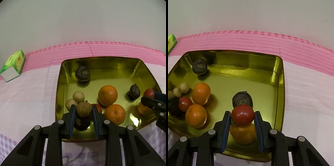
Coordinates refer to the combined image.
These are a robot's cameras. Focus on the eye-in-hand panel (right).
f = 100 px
Can I get the width of the red tomato at (242, 115)?
My estimate is 2.7 cm.

At what distance from the camera does the red tomato at (242, 115) appear?
About 10.7 cm.

